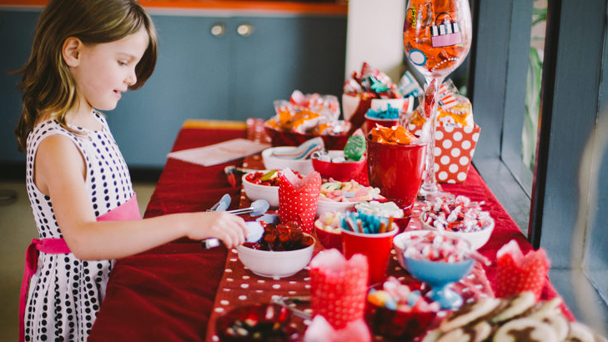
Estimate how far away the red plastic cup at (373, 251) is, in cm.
95.6
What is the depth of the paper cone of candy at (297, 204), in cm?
116.0
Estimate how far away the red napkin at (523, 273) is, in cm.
87.8
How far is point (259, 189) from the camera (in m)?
1.35
